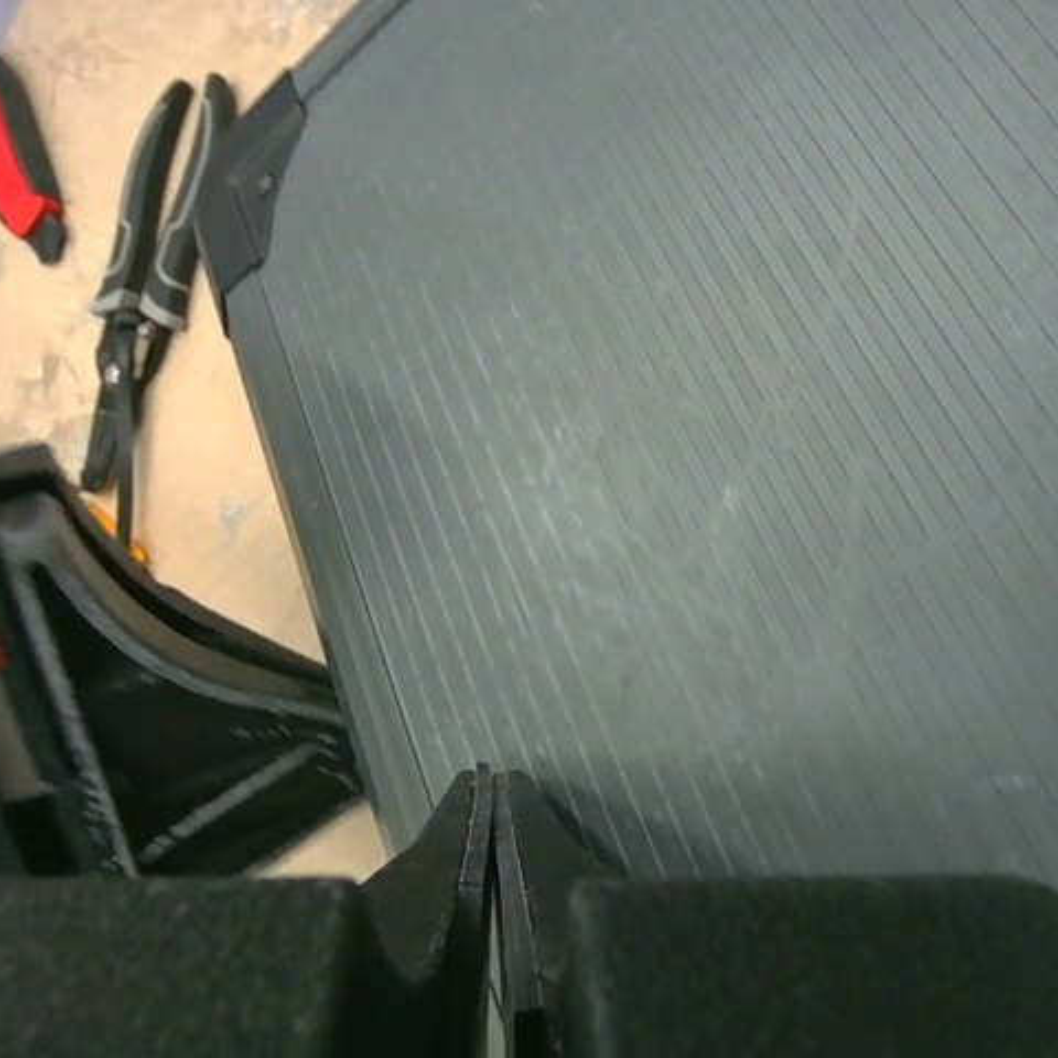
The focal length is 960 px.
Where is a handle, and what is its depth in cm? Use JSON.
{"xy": [133, 247], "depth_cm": 40.0}
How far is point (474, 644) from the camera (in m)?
0.161
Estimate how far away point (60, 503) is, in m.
0.200
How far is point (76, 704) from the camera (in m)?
0.177
